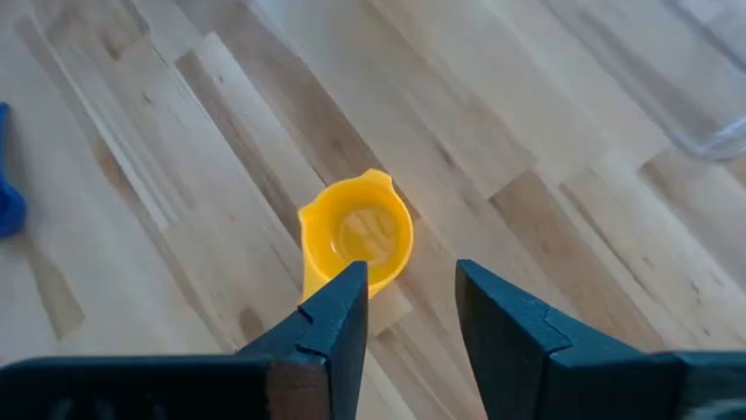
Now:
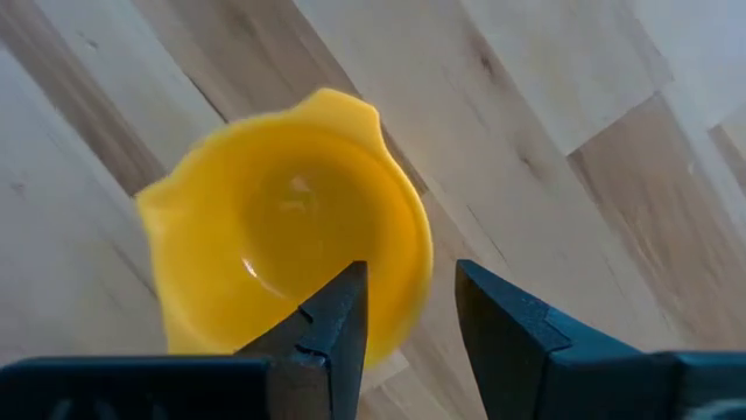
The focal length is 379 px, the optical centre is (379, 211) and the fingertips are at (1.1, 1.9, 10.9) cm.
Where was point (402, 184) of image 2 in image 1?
[406, 213]
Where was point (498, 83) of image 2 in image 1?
[450, 165]
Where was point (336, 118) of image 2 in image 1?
[375, 179]
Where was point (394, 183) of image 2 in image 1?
[402, 213]
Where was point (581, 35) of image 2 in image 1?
[487, 142]
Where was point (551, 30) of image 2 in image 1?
[474, 140]
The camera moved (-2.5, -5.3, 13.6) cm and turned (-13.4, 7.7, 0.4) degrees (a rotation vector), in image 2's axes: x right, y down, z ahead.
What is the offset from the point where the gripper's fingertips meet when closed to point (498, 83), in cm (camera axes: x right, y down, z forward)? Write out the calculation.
In image 1: (450, 165)
Lens distortion: small
With the camera's turn undone = (450, 165) rotated by (13.4, -7.7, -0.4) degrees = (400, 72)
Parallax in x = 400 - 498 = -98 px
Pixels from centre = 400 - 379 = 21 px
Depth = (focal length * move right - pixels from centre * move ahead) / parallax = (379 * (-2.5) - 21 * 13.6) / (-98) = (-947.5 - 285.6) / (-98) = -1233.1 / (-98) = 12.6 cm
Right of the camera = (x - centre x) * depth / focal length = (498 - 379) * 12.6 / 379 = 4.0 cm
Down from the camera = (y - centre y) * depth / focal length = (83 - 211) * 12.6 / 379 = -4.3 cm
Offset = (right, down, depth) - fingertips = (4.0, -4.3, 12.6) - (1.1, 1.9, 10.9) = (2.9, -6.2, 1.7) cm
Would closing now pinch that exact spot? no
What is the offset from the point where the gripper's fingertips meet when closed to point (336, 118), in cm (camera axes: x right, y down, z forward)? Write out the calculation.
In image 1: (375, 179)
Lens distortion: small, but the point shifts too little to triangulate reliably
Estimated depth ~ 9.4 cm
Right of the camera = (x - centre x) * depth / focal length = (336 - 379) * 9.4 / 379 = -1.1 cm
Down from the camera = (y - centre y) * depth / focal length = (118 - 211) * 9.4 / 379 = -2.3 cm
Offset = (right, down, depth) - fingertips = (-1.1, -2.3, 9.4) - (1.1, 1.9, 10.9) = (-2.2, -4.2, -1.5) cm
Would closing now pinch that exact spot? no
